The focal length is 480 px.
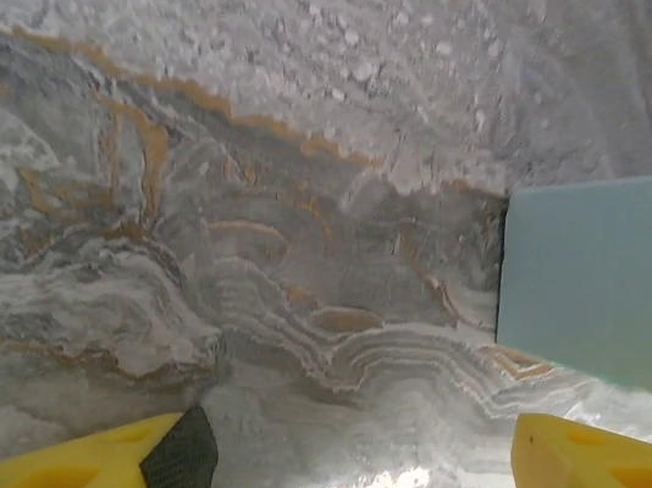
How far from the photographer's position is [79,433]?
0.09 m

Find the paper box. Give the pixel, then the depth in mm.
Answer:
[617, 287], 88 mm

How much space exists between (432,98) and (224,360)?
0.08 metres

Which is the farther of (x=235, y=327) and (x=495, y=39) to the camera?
(x=495, y=39)

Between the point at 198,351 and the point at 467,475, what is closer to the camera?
the point at 198,351

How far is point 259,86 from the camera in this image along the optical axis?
0.10 metres

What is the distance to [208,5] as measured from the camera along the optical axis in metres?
0.10

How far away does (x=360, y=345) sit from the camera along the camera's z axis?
0.11 metres

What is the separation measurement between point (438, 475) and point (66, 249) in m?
0.10

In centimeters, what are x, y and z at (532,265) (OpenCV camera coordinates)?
(4.9, 0.5, 11.1)

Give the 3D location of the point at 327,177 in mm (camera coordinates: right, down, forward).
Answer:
(1, -14, 105)

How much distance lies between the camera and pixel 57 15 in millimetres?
86

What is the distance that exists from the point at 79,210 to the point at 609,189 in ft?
0.33

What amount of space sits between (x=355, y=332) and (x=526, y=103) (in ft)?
0.25

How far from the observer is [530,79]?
4.97 inches

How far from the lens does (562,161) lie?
13.1cm

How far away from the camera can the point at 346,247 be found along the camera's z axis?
4.17 inches
